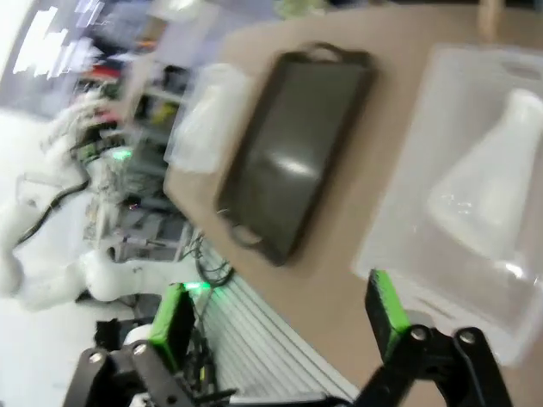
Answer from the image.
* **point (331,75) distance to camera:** 21.4 in
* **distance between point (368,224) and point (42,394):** 104.9 in
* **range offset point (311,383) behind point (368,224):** 8.4 in
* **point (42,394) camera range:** 63.3 in
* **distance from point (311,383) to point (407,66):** 26.8 in
